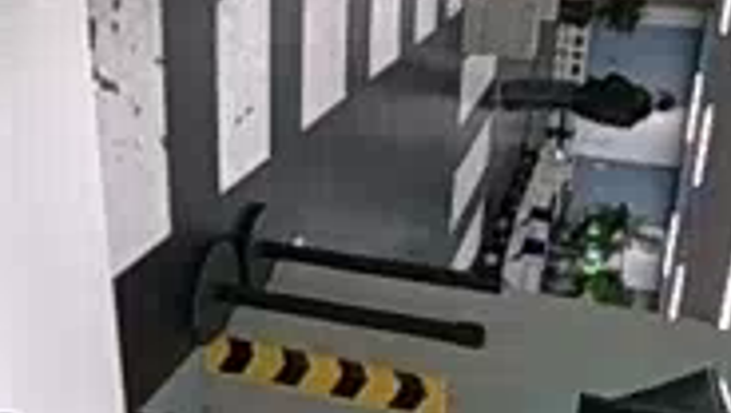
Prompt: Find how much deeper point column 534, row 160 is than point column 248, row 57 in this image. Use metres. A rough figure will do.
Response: 9.9

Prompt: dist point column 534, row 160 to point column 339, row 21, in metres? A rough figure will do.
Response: 9.4

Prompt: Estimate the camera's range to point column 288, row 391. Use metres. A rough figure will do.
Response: 2.8

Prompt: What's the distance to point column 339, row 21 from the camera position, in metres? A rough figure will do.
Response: 3.7

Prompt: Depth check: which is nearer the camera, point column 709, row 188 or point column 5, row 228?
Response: point column 5, row 228

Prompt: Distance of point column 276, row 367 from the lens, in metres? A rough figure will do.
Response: 2.7

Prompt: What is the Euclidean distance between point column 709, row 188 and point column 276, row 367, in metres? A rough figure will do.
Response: 9.7

